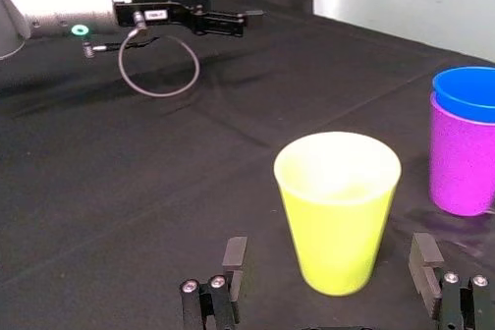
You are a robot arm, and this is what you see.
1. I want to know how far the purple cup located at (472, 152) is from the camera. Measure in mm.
238 mm.
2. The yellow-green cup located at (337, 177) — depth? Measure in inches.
9.3 in.
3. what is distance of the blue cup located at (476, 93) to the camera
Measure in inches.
10.8 in.
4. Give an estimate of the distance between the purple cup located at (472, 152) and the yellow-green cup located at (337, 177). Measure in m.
0.085 m.
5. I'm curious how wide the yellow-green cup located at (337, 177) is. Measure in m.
0.055 m.
